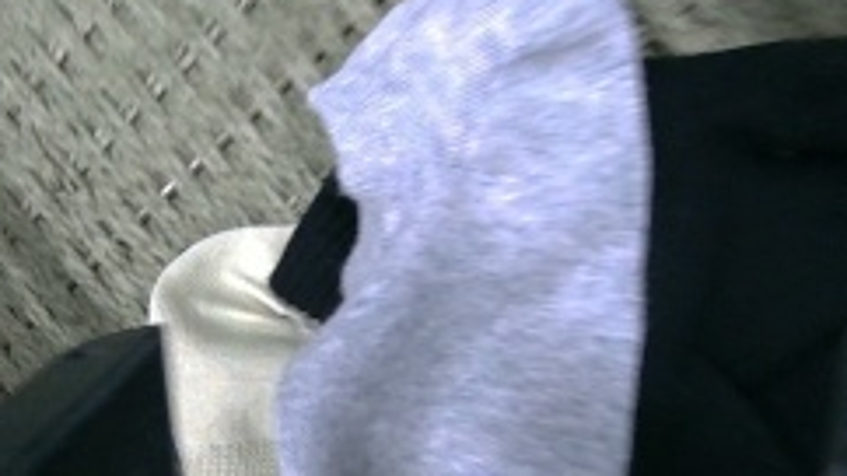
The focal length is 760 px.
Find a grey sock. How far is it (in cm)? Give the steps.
Location: (456, 393)
Endpoints: (329, 321), (639, 356)
Apparent size = √((639 − 329)² + (356 − 321)²) = 312 px
Real size ≈ 5.9 cm
Depth = focal length × real size ÷ apparent size = 760 × 5.9 ÷ 312 = 14.4 cm
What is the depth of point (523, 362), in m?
0.15
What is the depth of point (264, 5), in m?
0.19
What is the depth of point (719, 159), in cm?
15.0
